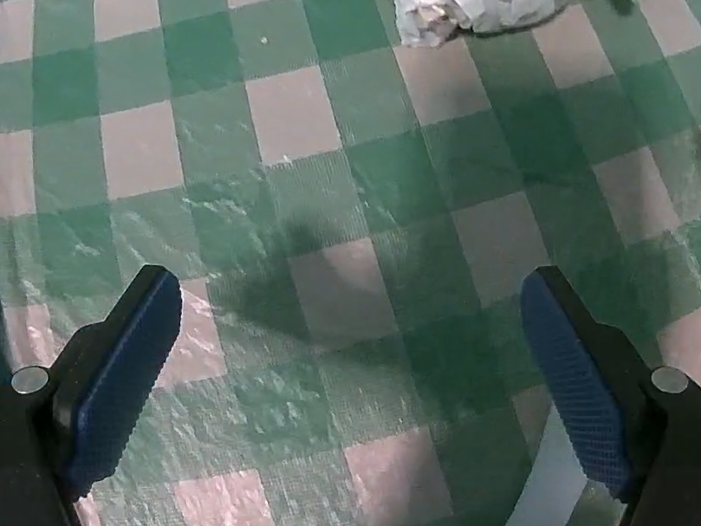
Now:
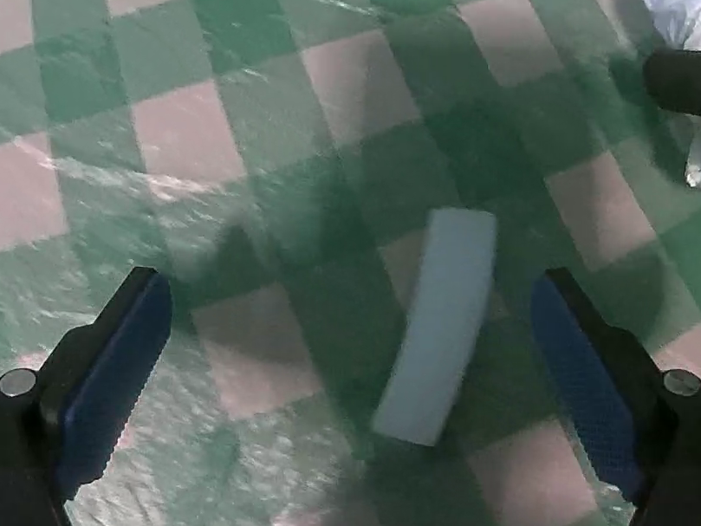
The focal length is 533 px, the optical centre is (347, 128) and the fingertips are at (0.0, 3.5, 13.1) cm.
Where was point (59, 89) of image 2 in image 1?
[213, 236]
